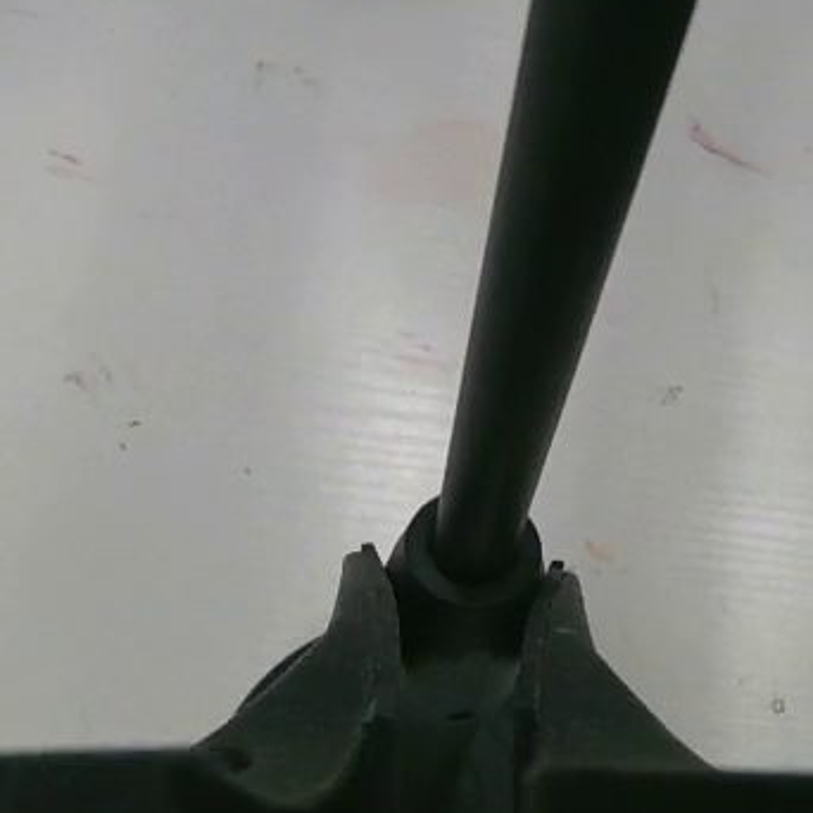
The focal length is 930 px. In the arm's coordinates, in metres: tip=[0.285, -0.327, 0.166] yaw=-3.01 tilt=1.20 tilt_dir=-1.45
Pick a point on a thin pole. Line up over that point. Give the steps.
Thin pole: pixel (552, 253)
Spot straight below the gripper: (479, 594)
Gap right in the image ~ 0.008 m
Gap up in the image ~ 0.015 m
Image right, in the arm's axes = (cos(yaw), sin(yaw)) = (cos(-3.01), sin(-3.01)) = (-0.991, -0.131)
Image up, in the arm's axes = (-sin(yaw), cos(yaw)) = (0.131, -0.991)
Move = gap right * image right + gap up * image up = 0.008 * (-0.991, -0.131) + 0.015 * (0.131, -0.991) = (-0.006, -0.016) m
New position = tip + move = (0.285, -0.327) + (-0.006, -0.016) = (0.279, -0.343) m
Length of the move = sqrt((-0.006)**2 + (-0.016)**2) = 0.017 m
Lined up to begin with (within 0.02 m)? 0.017 < 0.02, so yes
